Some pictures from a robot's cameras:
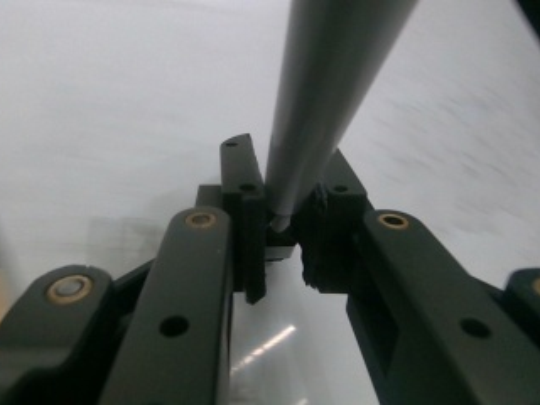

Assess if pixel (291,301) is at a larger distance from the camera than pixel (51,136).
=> Yep.
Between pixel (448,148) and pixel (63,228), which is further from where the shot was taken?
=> Out of pixel (63,228) and pixel (448,148), the one further from the camera is pixel (448,148).
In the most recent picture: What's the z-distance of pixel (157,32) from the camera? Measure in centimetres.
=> Pixel (157,32) has a depth from the camera of 12.9 centimetres.
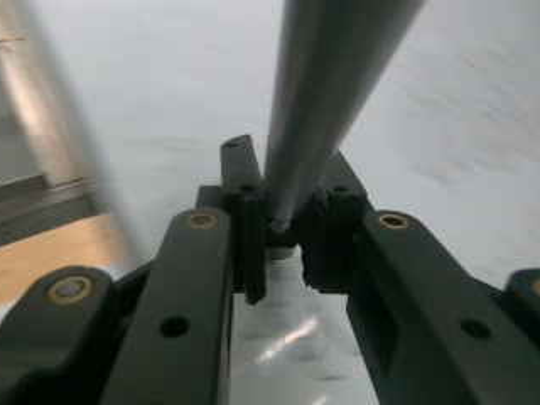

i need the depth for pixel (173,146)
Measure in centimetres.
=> The range from the camera to pixel (173,146) is 12.1 centimetres.
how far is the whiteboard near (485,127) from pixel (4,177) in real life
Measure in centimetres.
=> distance from pixel (4,177) to the whiteboard near (485,127) is roughly 144.8 centimetres
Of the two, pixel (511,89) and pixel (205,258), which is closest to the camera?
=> Of pixel (511,89) and pixel (205,258), nearest the camera position is pixel (205,258).
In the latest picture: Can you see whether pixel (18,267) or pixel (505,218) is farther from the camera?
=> When pixel (18,267) and pixel (505,218) are compared by camera distance, the farther is pixel (18,267).
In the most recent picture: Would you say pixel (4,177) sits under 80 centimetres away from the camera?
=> Nope.
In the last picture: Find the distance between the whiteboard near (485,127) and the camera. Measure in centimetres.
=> The picture puts the whiteboard near (485,127) at a depth of 20.9 centimetres.
